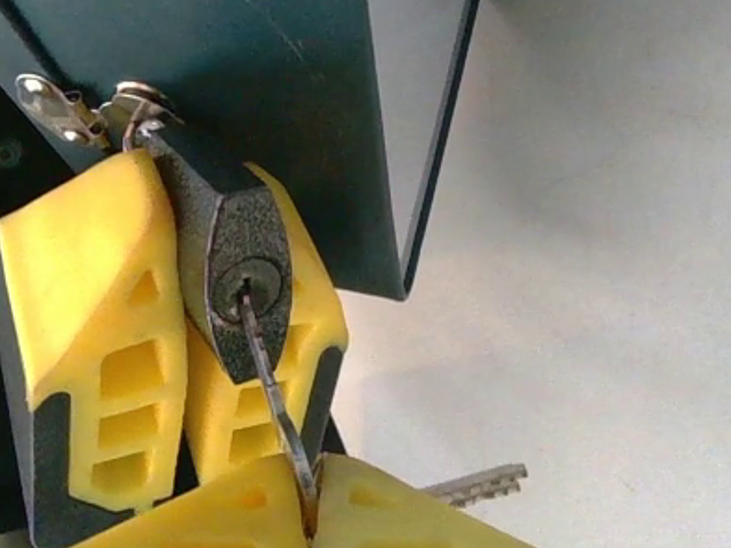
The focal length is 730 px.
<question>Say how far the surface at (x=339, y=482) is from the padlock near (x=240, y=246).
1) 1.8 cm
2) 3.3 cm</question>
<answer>2</answer>
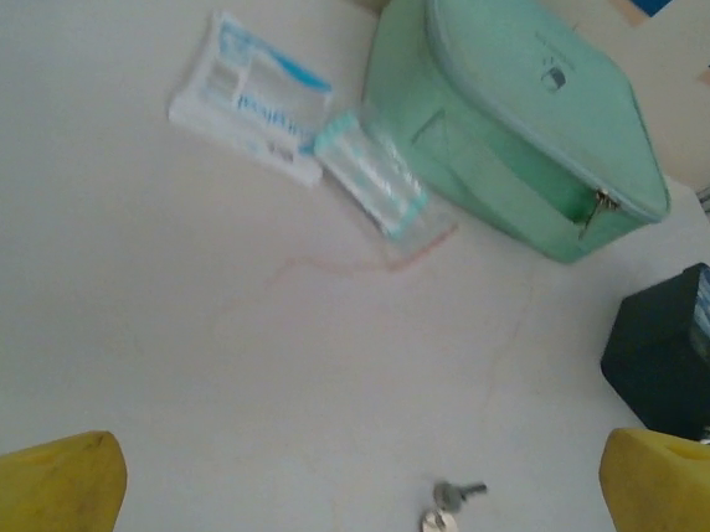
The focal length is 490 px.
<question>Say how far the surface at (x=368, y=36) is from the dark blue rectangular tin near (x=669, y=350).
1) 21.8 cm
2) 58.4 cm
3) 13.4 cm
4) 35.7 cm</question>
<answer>4</answer>
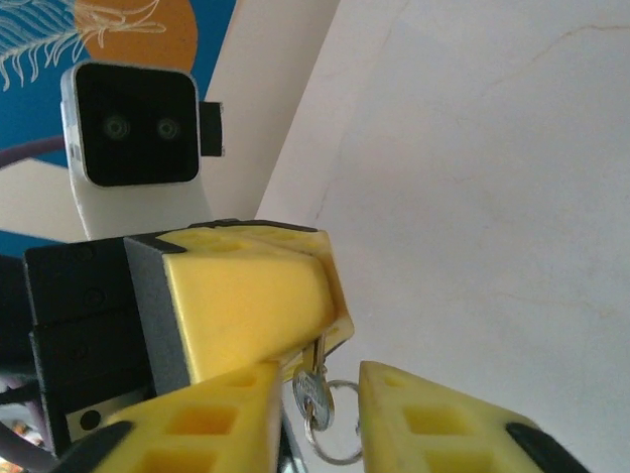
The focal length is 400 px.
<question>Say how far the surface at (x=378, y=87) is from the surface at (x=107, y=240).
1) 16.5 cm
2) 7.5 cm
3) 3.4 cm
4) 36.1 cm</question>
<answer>4</answer>
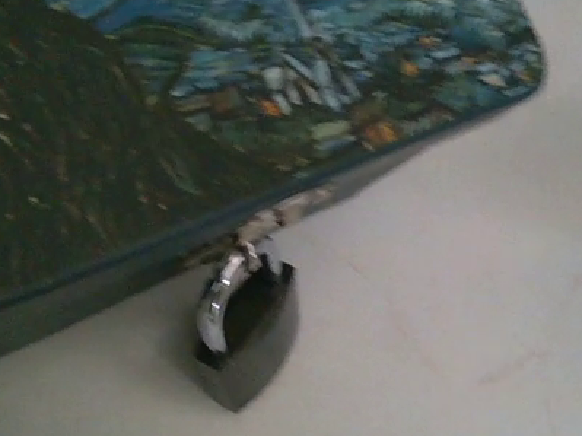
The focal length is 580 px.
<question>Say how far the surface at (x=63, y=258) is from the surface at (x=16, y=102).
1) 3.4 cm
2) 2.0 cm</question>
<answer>2</answer>
